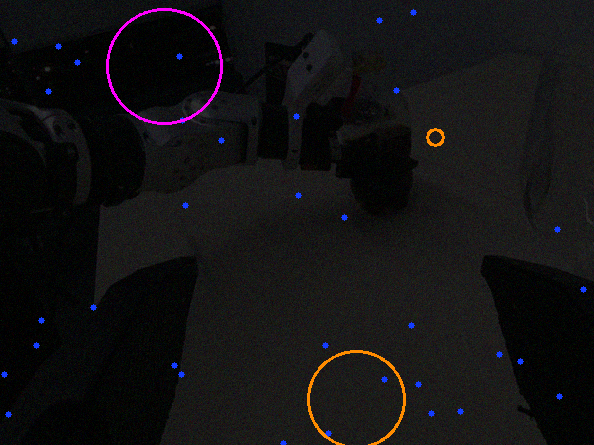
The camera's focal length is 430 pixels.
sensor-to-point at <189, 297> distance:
0.10 m
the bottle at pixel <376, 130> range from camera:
0.39 m
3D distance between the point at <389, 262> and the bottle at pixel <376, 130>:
0.12 m
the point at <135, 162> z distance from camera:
0.32 m
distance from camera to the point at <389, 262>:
0.37 m
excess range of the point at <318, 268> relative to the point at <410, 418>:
0.14 m
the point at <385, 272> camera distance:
0.36 m
